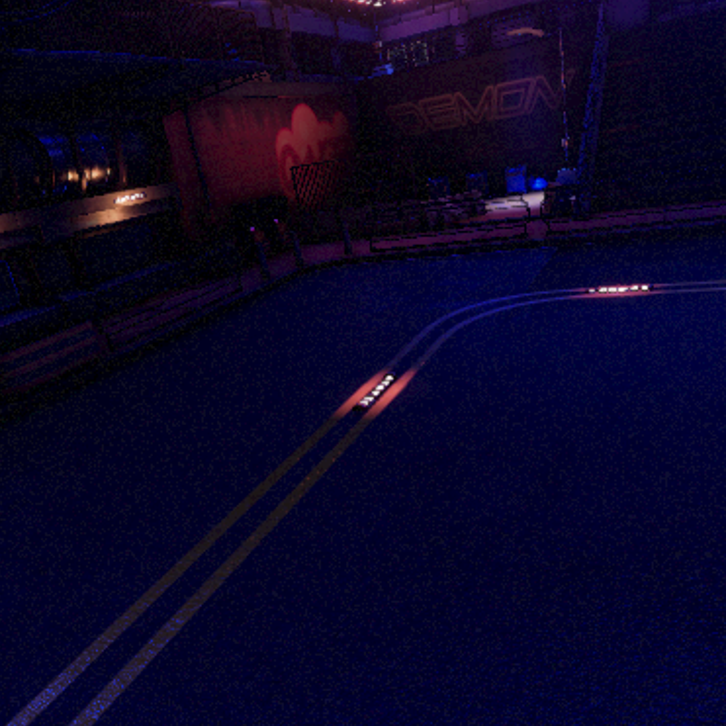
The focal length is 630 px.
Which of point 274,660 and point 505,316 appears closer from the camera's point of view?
point 274,660

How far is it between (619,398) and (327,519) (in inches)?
153

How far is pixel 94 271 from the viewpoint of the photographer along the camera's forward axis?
708 inches

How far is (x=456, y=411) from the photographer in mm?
7998

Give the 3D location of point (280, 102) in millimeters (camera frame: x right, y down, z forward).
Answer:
(-3209, -10216, 24793)

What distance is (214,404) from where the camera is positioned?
32.2 feet

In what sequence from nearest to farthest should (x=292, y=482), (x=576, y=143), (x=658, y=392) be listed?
(x=292, y=482)
(x=658, y=392)
(x=576, y=143)

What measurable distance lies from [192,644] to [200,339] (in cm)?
965

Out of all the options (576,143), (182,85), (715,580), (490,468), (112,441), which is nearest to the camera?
(715,580)

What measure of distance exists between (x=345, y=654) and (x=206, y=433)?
192 inches

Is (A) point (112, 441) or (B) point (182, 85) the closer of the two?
(A) point (112, 441)

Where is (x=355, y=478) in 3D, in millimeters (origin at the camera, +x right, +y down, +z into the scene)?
(-79, 1271, 6846)

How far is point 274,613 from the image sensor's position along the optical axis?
501cm

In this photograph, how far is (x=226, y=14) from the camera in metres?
23.7

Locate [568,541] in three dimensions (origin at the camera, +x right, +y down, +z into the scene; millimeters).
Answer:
(1729, 1499, 5221)

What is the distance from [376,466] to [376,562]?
1704mm

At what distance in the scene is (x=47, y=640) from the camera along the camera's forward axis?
17.0 feet

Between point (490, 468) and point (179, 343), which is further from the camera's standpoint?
point (179, 343)

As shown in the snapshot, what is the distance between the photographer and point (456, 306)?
12.8 m

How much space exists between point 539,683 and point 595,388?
472 centimetres

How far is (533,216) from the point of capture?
20385 millimetres

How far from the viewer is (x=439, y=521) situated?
5809 millimetres

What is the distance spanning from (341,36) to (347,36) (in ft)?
3.07
